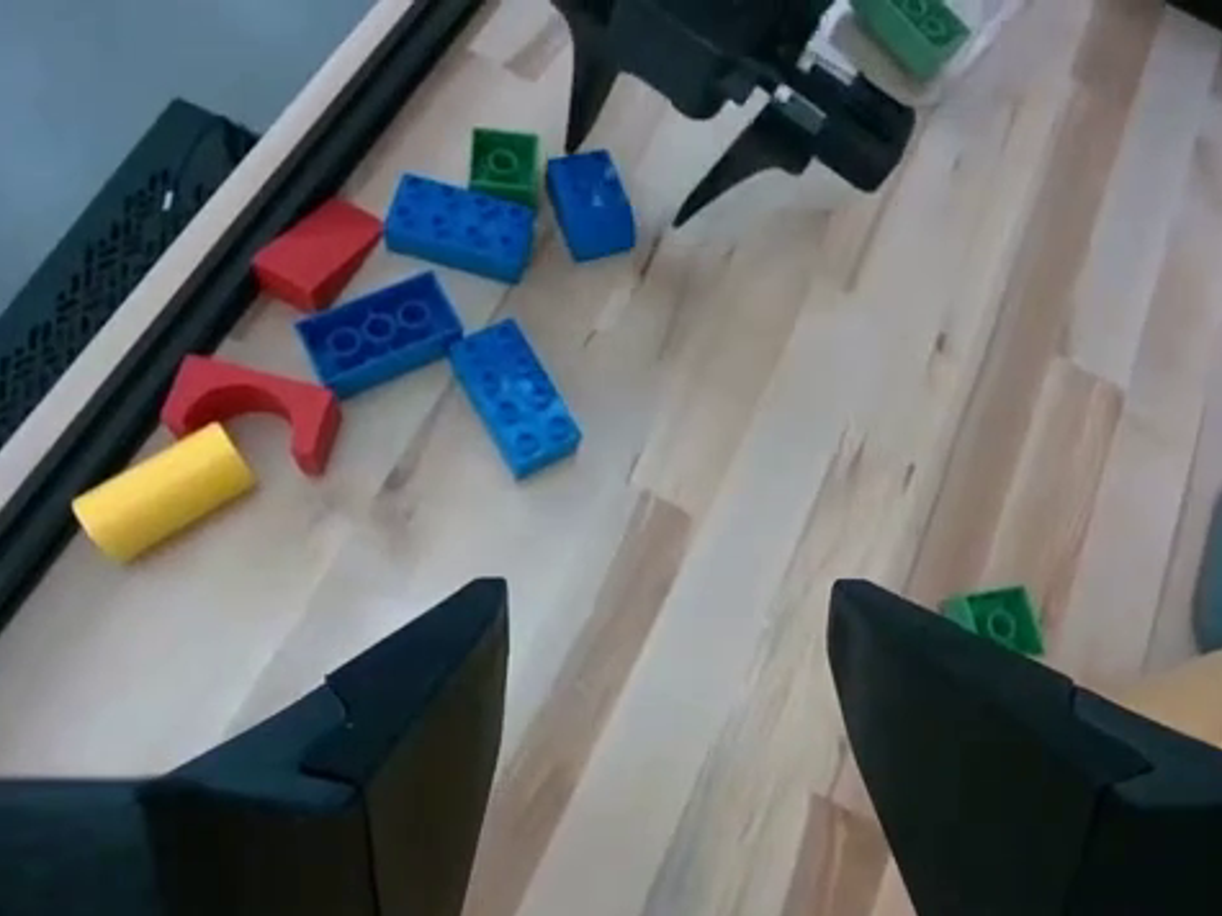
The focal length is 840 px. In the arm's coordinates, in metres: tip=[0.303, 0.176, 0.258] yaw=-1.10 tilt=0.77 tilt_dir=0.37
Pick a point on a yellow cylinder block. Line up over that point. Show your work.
Yellow cylinder block: pixel (191, 477)
Spot straight below the gripper: (566, 764)
Gap right in the picture ≈ -0.149 m
Gap up in the picture ≈ 0.100 m
Picture right, in the arm's axes = (cos(yaw), sin(yaw)) = (cos(-1.10), sin(-1.10)) = (0.454, -0.891)
Picture up, in the arm's axes = (-sin(yaw), cos(yaw)) = (0.891, 0.454)
Move = gap right × picture right + gap up × picture up = -0.149 × (0.454, -0.891) + 0.100 × (0.891, 0.454) = (0.021, 0.178) m
Goal = tip + move = (0.303, 0.176) + (0.021, 0.178) = (0.324, 0.354) m
Distance to move = √(0.021² + 0.178²) = 0.179 m
Lined up to begin with (within 0.02 m)? 0.179 ≥ 0.02, so no
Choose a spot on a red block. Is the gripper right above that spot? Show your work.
Red block: pixel (307, 266)
Spot straight below the gripper: (566, 764)
Gap right in the picture ≈ -0.118 m
Gap up in the picture ≈ 0.200 m
Picture right, in the arm's axes = (cos(yaw), sin(yaw)) = (cos(-1.10), sin(-1.10)) = (0.454, -0.891)
Picture up, in the arm's axes = (-sin(yaw), cos(yaw)) = (0.891, 0.454)
Move = gap right × picture right + gap up × picture up = -0.118 × (0.454, -0.891) + 0.200 × (0.891, 0.454) = (0.125, 0.196) m
Goal = tip + move = (0.303, 0.176) + (0.125, 0.196) = (0.428, 0.372) m
Distance to move = √(0.125² + 0.196²) = 0.232 m
Lined up (within 0.02 m)? 0.232 ≥ 0.02, so no
